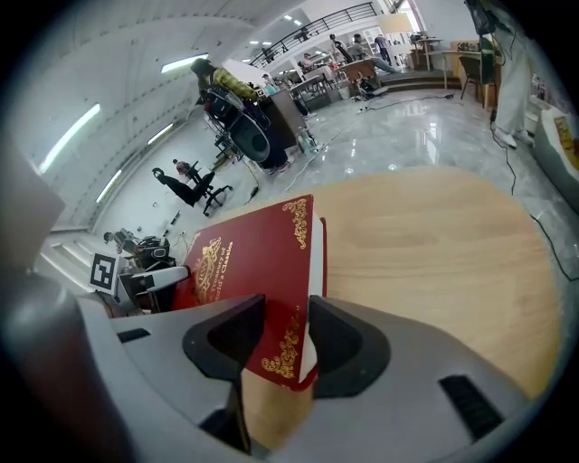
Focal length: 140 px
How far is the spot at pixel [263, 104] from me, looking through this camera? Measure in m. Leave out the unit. 1.075
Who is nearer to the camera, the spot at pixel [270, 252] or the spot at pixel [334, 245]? spot at pixel [270, 252]
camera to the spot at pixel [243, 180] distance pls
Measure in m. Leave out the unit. 2.076
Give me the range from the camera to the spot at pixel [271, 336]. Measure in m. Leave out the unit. 0.091
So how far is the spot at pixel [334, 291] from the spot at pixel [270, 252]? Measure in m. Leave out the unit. 0.108
